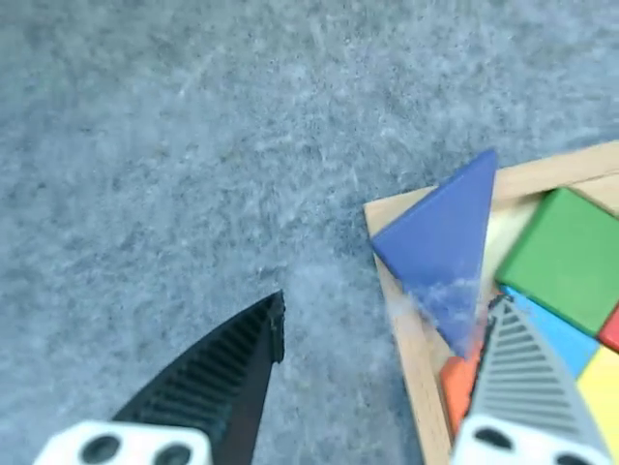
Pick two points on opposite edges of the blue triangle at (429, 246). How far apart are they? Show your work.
Actual size ≈ 3.3 cm
Edges: (373, 238), (483, 254)
Size in the image = √((483 - 373)² + (254 - 238)²) = 111 px
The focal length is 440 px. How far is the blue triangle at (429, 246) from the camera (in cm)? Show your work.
Depth = focal length × actual size / size in the image = 440 × 3.3 / 111 = 13.1 cm
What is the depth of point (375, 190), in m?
0.151
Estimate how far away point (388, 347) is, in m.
0.154
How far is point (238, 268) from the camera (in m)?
0.155
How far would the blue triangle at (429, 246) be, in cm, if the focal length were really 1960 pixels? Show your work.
Depth = focal length × actual size / size in the image = 1960 × 3.3 / 111 = 58.3 cm
